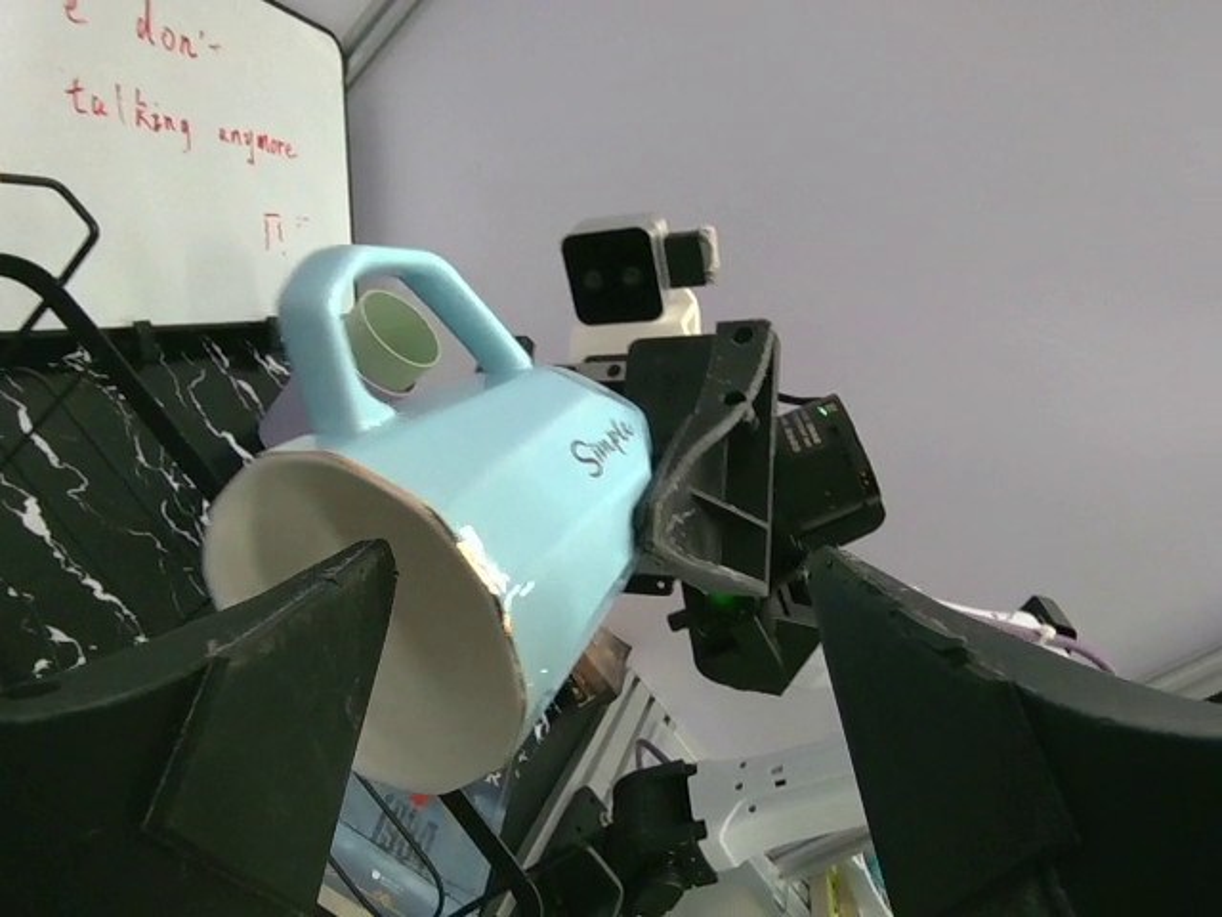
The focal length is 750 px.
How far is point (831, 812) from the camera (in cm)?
51.0
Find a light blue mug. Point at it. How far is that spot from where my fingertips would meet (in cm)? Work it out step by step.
Where the fingertips would meet: at (604, 562), depth ≈ 14.9 cm
Light blue mug: at (503, 478), depth ≈ 16.0 cm
Forward = object depth − fingertip depth = 16.0 − 14.9 = 1.1 cm
Right of the fingertips ≈ -2.2 cm
Down from the fingertips ≈ -1.7 cm
Total distance = √(forward² + right² + down²) = √(1.1² + (-2.2)² + (-1.7)²) = 3.0 cm
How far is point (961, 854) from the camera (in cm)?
8.8
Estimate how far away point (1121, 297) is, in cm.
66.5
